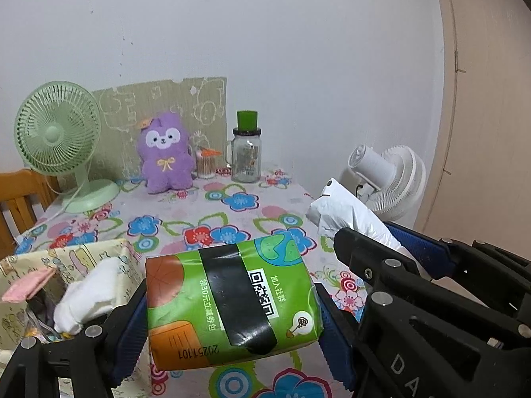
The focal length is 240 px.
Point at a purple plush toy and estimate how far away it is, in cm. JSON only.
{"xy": [165, 154], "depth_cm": 58.0}
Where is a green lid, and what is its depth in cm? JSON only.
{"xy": [247, 120], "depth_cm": 57.1}
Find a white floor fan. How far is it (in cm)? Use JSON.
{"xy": [387, 176], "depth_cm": 67.9}
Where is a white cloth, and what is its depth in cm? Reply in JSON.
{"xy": [90, 295], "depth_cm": 19.8}
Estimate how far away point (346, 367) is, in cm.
6.0
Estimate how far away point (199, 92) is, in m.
0.629
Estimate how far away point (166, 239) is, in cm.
43.0
